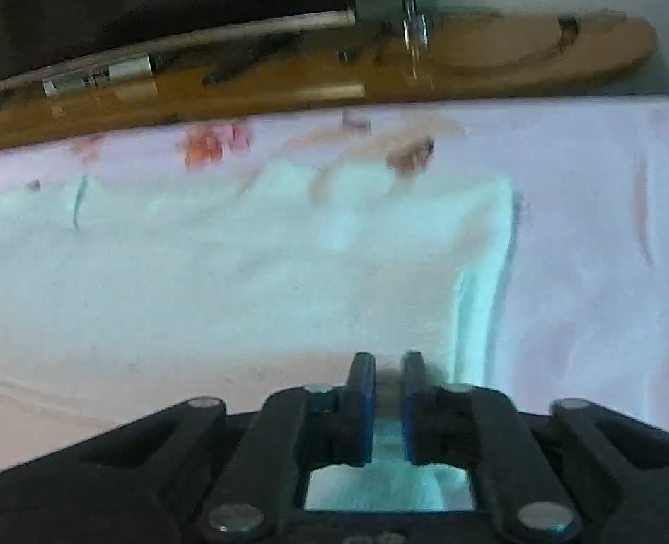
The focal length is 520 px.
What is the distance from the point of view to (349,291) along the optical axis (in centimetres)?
22.8

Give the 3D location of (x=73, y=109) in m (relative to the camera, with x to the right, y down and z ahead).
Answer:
(-0.504, -0.299, 0.899)

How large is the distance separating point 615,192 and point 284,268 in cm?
17.7

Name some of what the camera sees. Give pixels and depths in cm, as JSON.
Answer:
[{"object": "cream knit garment", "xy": [194, 270], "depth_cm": 25.8}]

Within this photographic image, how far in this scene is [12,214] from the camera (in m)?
0.35

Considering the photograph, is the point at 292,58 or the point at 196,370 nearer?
the point at 196,370

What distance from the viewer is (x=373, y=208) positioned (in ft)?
0.91

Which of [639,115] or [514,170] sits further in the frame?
[639,115]

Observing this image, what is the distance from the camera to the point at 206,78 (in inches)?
31.63

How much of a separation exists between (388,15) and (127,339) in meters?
0.83

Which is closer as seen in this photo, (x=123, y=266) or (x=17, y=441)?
(x=17, y=441)

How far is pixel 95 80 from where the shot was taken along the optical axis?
0.94 m

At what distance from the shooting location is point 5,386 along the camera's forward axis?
21.1 cm

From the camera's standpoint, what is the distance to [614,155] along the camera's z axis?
0.29 meters

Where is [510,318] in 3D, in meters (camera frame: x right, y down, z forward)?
(0.068, 0.019, 0.200)

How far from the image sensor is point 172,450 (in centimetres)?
7.7

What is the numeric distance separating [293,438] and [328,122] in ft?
1.07

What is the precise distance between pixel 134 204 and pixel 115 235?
0.03 meters
